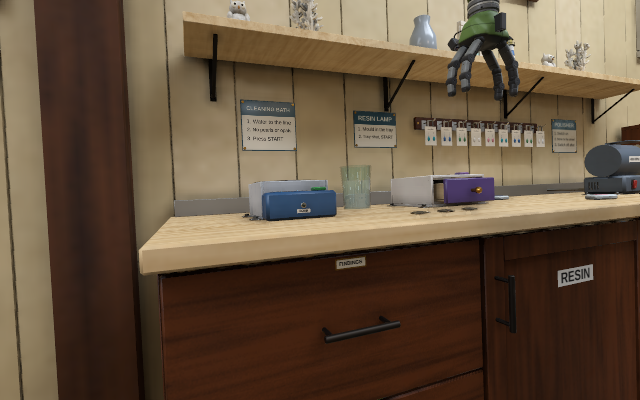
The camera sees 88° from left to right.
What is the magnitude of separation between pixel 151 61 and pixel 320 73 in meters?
0.552

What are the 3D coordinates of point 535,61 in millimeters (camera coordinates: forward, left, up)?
(1614, -1057, 679)

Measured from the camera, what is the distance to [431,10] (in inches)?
54.39

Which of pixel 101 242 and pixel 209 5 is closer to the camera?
pixel 101 242

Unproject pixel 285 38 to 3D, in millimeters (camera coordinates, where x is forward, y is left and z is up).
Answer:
(932, 98, 457)

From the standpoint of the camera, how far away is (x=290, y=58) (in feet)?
3.516

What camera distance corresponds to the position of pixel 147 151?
3.265 feet

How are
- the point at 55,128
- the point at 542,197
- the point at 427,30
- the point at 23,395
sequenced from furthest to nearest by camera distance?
the point at 542,197 → the point at 427,30 → the point at 23,395 → the point at 55,128

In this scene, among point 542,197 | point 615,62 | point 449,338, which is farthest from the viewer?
point 615,62

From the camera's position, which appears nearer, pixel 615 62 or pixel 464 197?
pixel 464 197

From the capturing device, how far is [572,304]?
720 millimetres

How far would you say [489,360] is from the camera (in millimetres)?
622

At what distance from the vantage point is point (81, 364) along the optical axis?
0.853 metres

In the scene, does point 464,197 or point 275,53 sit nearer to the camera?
point 464,197

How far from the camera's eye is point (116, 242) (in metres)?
0.880

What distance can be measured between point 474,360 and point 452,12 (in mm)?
1403

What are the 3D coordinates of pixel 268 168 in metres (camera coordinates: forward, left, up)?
(1.131, 0.177, 0.108)

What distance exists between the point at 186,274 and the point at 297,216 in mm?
303

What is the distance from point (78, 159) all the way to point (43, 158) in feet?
0.240

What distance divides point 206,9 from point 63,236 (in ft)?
2.591

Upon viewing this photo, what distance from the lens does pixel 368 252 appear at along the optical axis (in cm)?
53.0

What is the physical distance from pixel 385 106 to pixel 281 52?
1.532 feet

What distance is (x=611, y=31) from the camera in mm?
1837
